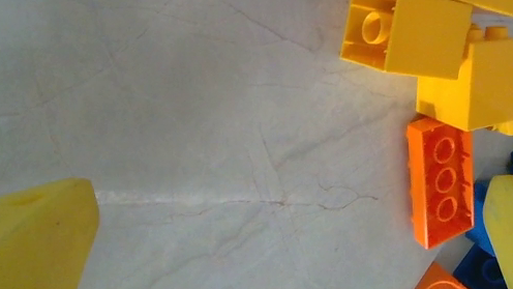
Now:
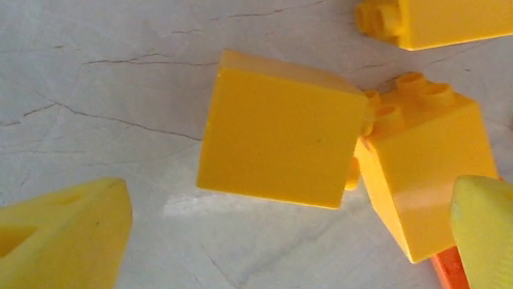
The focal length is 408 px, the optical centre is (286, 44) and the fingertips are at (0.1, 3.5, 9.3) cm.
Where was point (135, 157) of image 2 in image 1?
[233, 39]
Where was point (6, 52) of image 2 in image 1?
out of view
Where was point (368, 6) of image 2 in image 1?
out of view
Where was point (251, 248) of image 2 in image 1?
[294, 136]
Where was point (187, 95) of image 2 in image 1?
[284, 1]
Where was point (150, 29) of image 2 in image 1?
out of view
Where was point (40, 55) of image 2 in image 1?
out of view
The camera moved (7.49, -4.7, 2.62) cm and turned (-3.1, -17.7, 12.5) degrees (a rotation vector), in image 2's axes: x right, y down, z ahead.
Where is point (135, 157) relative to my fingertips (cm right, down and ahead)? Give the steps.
In image 1: (233, 39)
Lens distortion: small
Without the rotation = (233, 39) rotated by (3.1, 17.7, -12.5) degrees = (357, 15)
Disparity in x = 357 - 135 = 222 px
Pixels from centre = 357 - 286 = 71 px
Depth = (focal length × move right - pixels from centre × move ahead) / disparity = (408 × 7.49 - 71 × 2.62) / 222 = (3055.92 - 186.02) / 222 = 2869.9 / 222 = 12.9 cm
Right of the camera = (x - centre x) × depth / focal length = (135 - 286) × 12.9 / 408 = -4.8 cm
Down from the camera = (y - centre y) × depth / focal length = (157 - 44) × 12.9 / 408 = 3.6 cm
Offset = (right, down, depth) - fingertips = (-4.8, 3.6, 12.9) - (0.1, 3.5, 9.3) = (-4.9, 0.1, 3.6) cm
Is that point where the fingertips would close? no
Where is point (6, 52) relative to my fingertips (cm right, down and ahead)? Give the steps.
In image 1: out of view, so can't triangulate
Estimated depth ≈ 11.9 cm
Right of the camera = (x - centre x) × depth / focal length = (6 - 286) × 11.9 / 408 = -8.2 cm
Down from the camera = (y - centre y) × depth / focal length = (52 - 44) × 11.9 / 408 = 0.2 cm
Offset = (right, down, depth) - fingertips = (-8.2, 0.2, 11.9) - (0.1, 3.5, 9.3) = (-8.3, -3.3, 2.6) cm
Is that point where the fingertips would close? no
